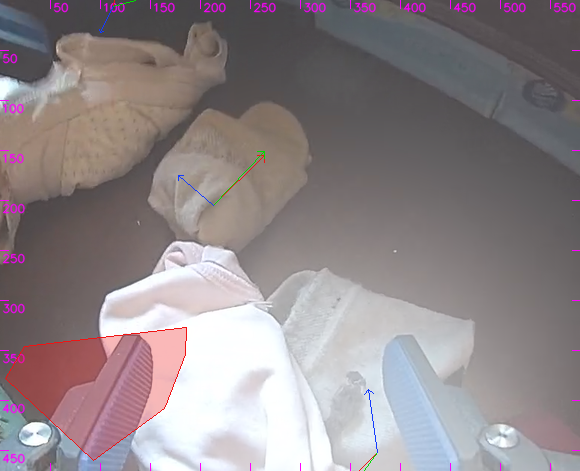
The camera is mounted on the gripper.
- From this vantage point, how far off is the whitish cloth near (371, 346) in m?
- About 0.155 m.
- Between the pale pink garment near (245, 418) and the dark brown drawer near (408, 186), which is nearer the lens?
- The pale pink garment.
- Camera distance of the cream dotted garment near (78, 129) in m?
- About 0.207 m.
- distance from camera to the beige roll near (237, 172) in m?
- About 0.191 m.
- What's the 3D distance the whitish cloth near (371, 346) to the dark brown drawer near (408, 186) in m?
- About 0.093 m.
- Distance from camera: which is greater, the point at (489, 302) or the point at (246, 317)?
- The point at (489, 302).
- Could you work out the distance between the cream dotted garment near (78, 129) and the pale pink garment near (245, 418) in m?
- About 0.161 m.
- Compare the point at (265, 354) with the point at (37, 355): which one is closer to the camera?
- The point at (265, 354).
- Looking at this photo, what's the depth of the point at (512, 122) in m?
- About 0.229 m.
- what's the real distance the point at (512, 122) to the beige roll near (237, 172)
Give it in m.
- About 0.155 m.
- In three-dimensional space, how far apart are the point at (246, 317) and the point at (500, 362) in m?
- About 0.112 m.
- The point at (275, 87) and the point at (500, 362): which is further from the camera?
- The point at (275, 87).
